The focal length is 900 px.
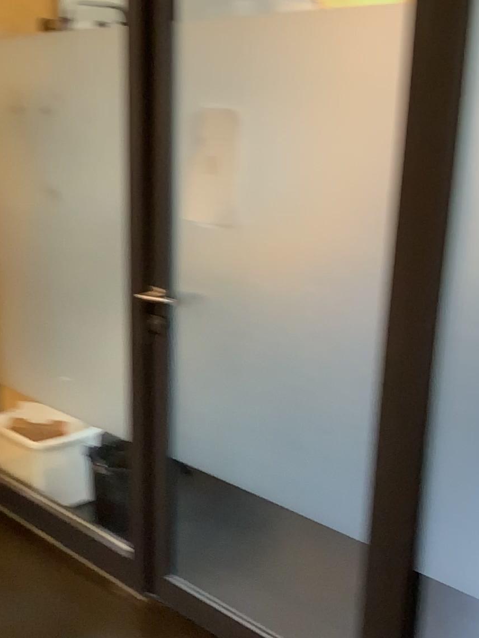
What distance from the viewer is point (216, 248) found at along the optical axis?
7.98 ft

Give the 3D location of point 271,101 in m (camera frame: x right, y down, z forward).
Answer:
(0.07, -0.52, 2.21)

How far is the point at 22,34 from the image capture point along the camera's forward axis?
3.32 meters

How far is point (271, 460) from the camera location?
2.43 meters

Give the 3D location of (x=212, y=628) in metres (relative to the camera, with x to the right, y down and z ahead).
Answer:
(-0.08, 0.94, 2.68)

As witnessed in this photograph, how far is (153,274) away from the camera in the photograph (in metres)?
2.49

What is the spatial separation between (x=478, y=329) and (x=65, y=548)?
186 centimetres

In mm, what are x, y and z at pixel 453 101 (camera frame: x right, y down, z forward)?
(432, -440, 1907)

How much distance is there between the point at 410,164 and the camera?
1.88 m

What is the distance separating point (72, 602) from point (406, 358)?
1472 millimetres

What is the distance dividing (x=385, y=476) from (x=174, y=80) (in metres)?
1.20

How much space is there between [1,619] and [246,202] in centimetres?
149

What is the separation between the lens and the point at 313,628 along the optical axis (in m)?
2.67

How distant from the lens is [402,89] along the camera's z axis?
1853 millimetres

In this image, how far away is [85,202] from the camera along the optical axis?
290 centimetres

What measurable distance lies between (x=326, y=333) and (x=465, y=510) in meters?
0.51

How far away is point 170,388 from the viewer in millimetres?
2714
